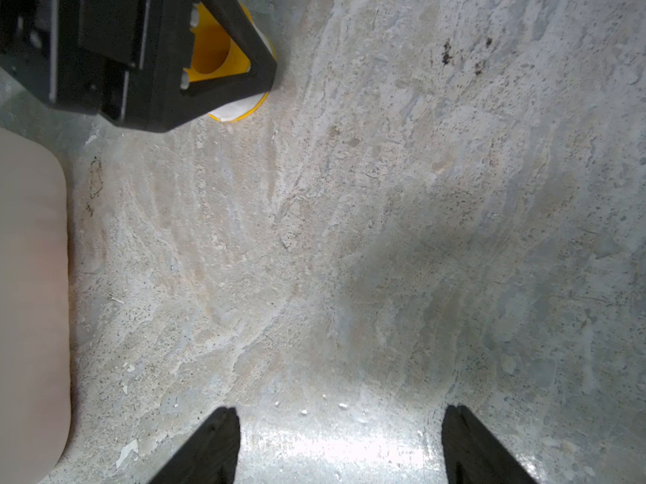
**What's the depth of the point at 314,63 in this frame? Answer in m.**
Roughly 0.176 m.

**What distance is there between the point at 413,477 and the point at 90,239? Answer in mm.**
Just about 238 mm.

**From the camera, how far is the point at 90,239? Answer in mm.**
It's 219 mm away.

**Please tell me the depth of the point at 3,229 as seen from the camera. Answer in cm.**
The point at 3,229 sits about 18.5 cm away.

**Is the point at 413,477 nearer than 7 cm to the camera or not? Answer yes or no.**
no

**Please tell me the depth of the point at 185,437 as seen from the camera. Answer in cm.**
Close to 17.7 cm.

